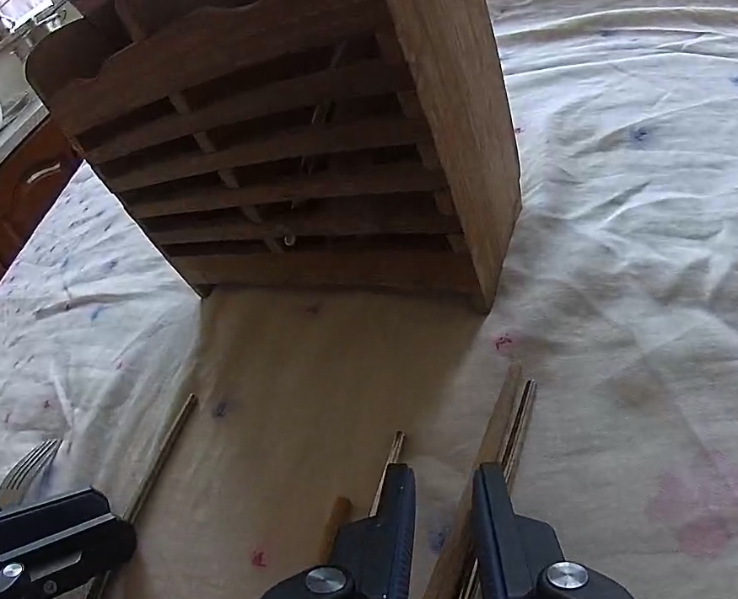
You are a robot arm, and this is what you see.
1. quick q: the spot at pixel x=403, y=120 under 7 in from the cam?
yes
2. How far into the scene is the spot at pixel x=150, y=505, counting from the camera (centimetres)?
About 16.6 cm from the camera.
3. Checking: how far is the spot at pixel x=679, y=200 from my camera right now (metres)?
Maybe 0.165 m.
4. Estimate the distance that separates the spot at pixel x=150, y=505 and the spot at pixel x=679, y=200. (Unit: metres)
Around 0.224 m, point to point.
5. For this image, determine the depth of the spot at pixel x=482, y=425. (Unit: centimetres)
That's 14.0 cm.
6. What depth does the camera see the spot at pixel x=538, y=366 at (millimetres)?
That's 145 mm.
